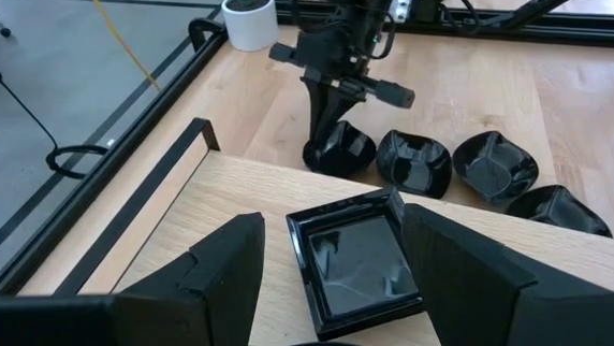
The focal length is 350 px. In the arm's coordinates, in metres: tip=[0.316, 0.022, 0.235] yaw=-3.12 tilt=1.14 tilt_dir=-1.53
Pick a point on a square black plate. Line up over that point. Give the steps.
Square black plate: at (361, 288)
Going straight down, the gripper lands at: (328, 308)
Gap right in the picture ≈ 0.016 m
Gap up in the picture ≈ 0.010 m
Picture right, in the arm's axes = (cos(yaw), sin(yaw)) = (cos(-3.12), sin(-3.12)) = (-1.000, -0.022)
Picture up, in the arm's axes = (-sin(yaw), cos(yaw)) = (0.022, -1.000)
Move = gap right * picture right + gap up * picture up = 0.016 * (-1.000, -0.022) + 0.010 * (0.022, -1.000) = (-0.016, -0.010) m
New position = tip + move = (0.316, 0.022) + (-0.016, -0.010) = (0.300, 0.012) m
Length of the move = sqrt((-0.016)^2 + (-0.010)^2) = 0.019 m
Lined up already (within 0.02 m)? 0.019 < 0.02, so yes
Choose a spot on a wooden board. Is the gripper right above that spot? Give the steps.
Wooden board: at (236, 185)
Going straight down, the gripper lands at: (328, 308)
Gap right in the picture ≈ -0.058 m
Gap up in the picture ≈ 0.094 m
Picture right, in the arm's axes = (cos(yaw), sin(yaw)) = (cos(-3.12), sin(-3.12)) = (-1.000, -0.022)
Picture up, in the arm's axes = (-sin(yaw), cos(yaw)) = (0.022, -1.000)
Move = gap right * picture right + gap up * picture up = -0.058 * (-1.000, -0.022) + 0.094 * (0.022, -1.000) = (0.060, -0.093) m
New position = tip + move = (0.316, 0.022) + (0.060, -0.093) = (0.376, -0.071) m
Length of the move = sqrt(0.060^2 + (-0.093)^2) = 0.111 m
Lined up (within 0.02 m)? 0.111 >= 0.02, so no
